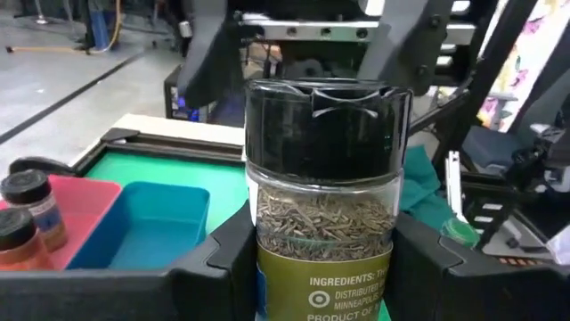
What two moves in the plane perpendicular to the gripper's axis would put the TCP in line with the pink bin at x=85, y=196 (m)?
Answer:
0.309 m to the left, 0.135 m down
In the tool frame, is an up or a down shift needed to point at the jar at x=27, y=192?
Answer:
Down
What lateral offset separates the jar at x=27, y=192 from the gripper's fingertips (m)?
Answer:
0.314 m to the left
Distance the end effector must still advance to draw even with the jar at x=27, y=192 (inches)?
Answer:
About 8.0 in
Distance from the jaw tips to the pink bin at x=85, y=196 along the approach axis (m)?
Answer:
About 0.282 m
